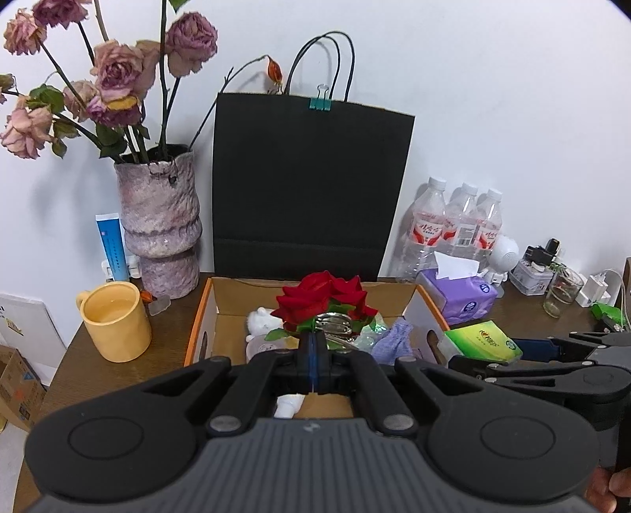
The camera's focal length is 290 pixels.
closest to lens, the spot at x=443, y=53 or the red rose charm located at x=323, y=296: the red rose charm located at x=323, y=296
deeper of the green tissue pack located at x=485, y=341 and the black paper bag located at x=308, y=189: the black paper bag
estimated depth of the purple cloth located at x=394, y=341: 39cm
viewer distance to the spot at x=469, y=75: 40cm
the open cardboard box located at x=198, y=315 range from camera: 34cm
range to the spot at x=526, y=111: 43cm
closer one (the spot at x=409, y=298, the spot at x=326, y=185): the spot at x=326, y=185
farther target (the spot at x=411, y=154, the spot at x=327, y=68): the spot at x=411, y=154
